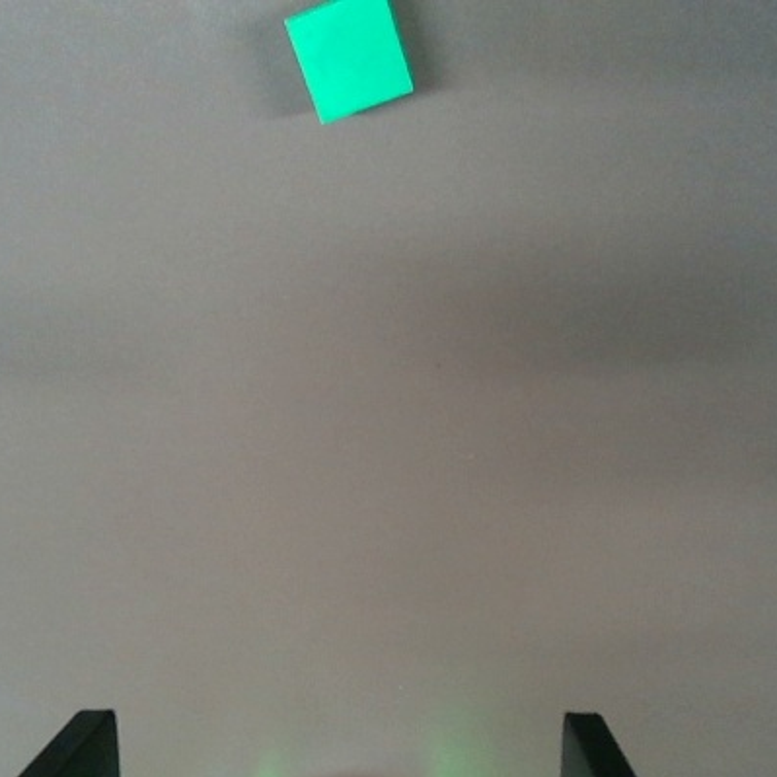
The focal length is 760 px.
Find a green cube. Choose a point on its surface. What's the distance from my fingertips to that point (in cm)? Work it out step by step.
Where the fingertips would meet: pixel (341, 760), depth ≈ 16.4 cm
Green cube: pixel (347, 61), depth ≈ 25.5 cm
Forward = object depth - fingertip depth = 25.5 - 16.4 = 9.1 cm
Right of the fingertips ≈ -0.4 cm
Down from the fingertips ≈ -20.3 cm
Straight-line distance = √(forward² + right² + down²) = √(9.1² + (-0.4)² + (-20.3)²) = 22.2 cm
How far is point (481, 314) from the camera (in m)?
0.34
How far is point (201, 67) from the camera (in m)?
0.29
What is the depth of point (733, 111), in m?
0.29
